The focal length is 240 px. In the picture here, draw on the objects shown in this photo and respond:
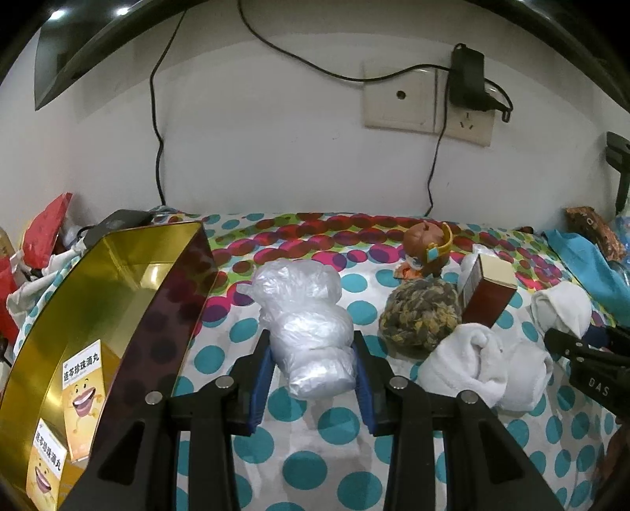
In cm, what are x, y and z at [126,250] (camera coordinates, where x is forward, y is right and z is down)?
(22.3, -21.5, -2.5)

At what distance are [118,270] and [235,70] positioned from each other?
280 mm

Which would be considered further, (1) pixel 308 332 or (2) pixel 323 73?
(2) pixel 323 73

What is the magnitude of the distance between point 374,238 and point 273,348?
20.1cm

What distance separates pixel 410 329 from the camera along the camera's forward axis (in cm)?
13.3

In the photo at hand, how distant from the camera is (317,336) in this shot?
0.303 feet

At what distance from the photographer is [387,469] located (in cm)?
9.5

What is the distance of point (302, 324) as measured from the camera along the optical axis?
0.310 feet

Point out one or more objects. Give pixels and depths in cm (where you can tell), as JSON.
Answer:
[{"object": "dotted cloth", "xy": [338, 432], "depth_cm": 11.7}, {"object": "maroon carton", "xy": [488, 295], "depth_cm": 12.5}, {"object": "crumpled clear plastic bag", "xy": [305, 322]}, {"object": "gold tin", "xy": [98, 314]}, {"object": "dried-flower pouch", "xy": [421, 318], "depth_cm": 12.8}]

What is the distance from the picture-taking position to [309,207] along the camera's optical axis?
31.6 cm

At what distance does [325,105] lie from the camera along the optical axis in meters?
0.23

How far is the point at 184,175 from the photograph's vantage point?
0.30 metres

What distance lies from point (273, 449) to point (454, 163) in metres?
0.34

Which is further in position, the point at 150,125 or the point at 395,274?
the point at 150,125

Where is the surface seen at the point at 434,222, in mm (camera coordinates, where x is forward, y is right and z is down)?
(288, 164, -65)

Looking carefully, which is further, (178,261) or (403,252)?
(403,252)

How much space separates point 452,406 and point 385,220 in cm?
26.1

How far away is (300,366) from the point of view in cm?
8.6
